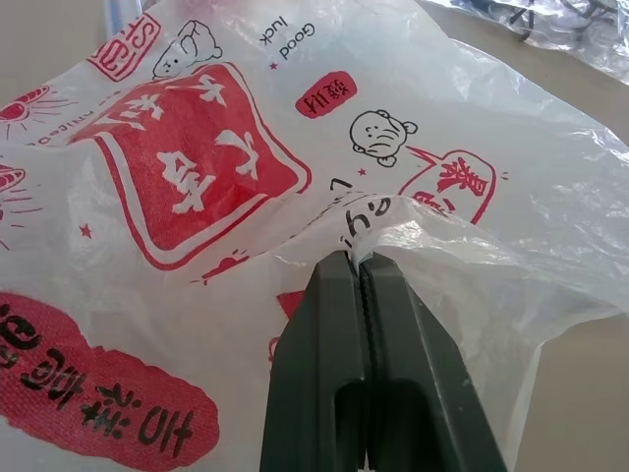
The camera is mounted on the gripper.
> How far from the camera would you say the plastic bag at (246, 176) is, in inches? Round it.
approx. 6 inches
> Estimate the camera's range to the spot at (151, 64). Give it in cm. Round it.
approx. 19 centimeters
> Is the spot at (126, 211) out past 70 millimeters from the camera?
yes
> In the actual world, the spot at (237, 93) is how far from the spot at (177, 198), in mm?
approx. 62 millimeters
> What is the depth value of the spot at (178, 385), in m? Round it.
approx. 0.11 meters
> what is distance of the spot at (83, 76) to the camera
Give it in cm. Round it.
approx. 19 centimeters
